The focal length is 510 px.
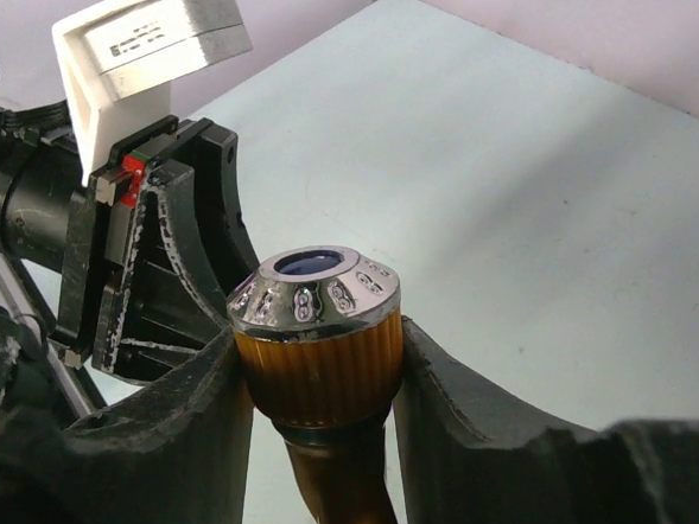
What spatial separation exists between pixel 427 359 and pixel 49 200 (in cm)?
16.3

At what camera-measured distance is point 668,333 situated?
0.466 meters

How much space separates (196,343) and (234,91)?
612mm

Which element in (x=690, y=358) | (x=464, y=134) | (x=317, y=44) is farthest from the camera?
(x=317, y=44)

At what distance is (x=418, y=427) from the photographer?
0.106 m

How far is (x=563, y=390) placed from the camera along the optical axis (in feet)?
1.463

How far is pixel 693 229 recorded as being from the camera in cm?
52.8

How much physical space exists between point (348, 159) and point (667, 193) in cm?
35.4

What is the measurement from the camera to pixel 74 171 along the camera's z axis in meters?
0.194

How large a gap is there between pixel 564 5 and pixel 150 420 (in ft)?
2.486

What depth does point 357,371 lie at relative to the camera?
0.341 ft

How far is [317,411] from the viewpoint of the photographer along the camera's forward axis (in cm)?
10.5

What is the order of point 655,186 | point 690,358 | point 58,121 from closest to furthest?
point 58,121
point 690,358
point 655,186

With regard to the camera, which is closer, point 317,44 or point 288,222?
point 288,222

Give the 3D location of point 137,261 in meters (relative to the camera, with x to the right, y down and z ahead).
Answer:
(-0.079, 0.000, 0.185)

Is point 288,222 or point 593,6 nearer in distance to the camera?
point 288,222

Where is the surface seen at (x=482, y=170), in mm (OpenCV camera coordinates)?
(154, -107, 604)

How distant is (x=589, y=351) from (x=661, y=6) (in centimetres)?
41.3

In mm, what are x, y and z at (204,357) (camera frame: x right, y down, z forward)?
(-32, 21, 110)

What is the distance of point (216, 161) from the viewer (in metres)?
0.214

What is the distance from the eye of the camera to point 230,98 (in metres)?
0.736

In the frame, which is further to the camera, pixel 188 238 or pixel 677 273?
pixel 677 273

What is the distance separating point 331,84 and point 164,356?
59.5 cm
